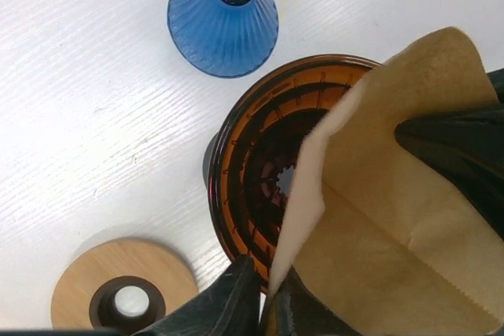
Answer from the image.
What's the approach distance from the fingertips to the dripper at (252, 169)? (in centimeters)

In the pointing direction, the distance still to close between the jaws and the dripper at (252, 169) is 3.9 cm.

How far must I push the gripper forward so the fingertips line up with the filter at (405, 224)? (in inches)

Measured along the approach axis, the fingertips are short of the filter at (405, 224) by 0.6 in.

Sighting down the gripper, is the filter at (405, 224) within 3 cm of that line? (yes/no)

No.

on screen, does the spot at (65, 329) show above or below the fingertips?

The spot at (65, 329) appears below the fingertips in the photo.

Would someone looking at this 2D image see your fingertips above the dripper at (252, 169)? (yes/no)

No.

